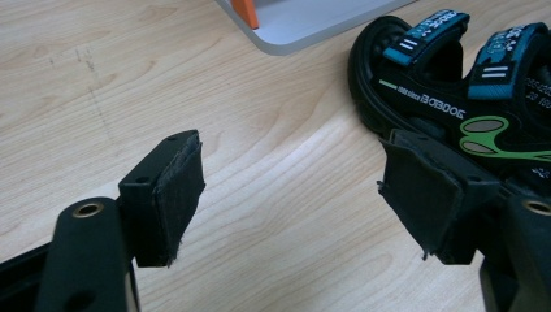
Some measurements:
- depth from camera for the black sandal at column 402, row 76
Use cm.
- The black sandal at column 402, row 76 lies at roughly 18.8 cm from the camera.
